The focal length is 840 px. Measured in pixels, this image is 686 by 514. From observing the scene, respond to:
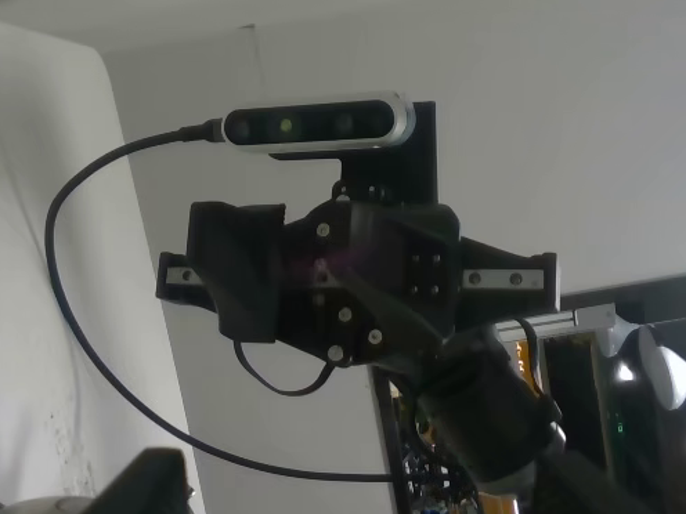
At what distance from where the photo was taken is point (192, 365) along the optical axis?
601 mm

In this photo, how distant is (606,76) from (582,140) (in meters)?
0.048

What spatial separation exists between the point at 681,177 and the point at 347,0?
11.68 inches

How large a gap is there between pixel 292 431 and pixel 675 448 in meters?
2.348

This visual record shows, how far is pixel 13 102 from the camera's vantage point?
0.368m

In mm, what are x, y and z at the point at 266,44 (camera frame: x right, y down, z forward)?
(-54, -149, 595)

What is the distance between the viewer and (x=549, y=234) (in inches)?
25.63

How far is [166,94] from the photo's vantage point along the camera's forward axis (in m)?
0.586

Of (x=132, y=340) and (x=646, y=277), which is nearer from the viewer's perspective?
(x=132, y=340)

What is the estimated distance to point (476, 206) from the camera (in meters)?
0.640

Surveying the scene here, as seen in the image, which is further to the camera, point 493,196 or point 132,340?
point 493,196

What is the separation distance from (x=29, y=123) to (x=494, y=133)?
355 mm

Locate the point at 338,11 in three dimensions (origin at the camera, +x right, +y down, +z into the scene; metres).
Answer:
(-0.003, -0.167, 0.578)

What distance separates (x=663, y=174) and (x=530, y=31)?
153 millimetres

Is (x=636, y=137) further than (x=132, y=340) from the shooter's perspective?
Yes

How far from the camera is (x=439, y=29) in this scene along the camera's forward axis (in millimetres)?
605

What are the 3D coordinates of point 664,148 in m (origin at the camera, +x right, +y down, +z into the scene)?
(0.244, -0.082, 0.643)

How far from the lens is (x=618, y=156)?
641 millimetres

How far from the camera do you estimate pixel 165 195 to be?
0.585 metres

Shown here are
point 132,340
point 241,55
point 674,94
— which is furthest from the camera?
point 674,94

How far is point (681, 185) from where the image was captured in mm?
651

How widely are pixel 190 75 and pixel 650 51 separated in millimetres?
335

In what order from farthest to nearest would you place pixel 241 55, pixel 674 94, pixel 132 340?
pixel 674 94
pixel 241 55
pixel 132 340
